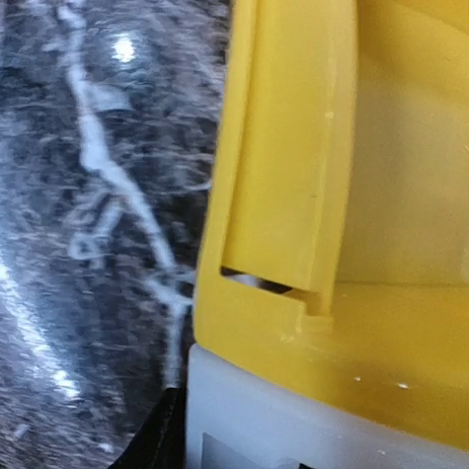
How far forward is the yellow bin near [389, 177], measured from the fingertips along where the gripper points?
approx. 0.031 m

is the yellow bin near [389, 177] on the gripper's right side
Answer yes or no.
yes

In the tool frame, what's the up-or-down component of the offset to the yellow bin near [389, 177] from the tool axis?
up by 0.059 m

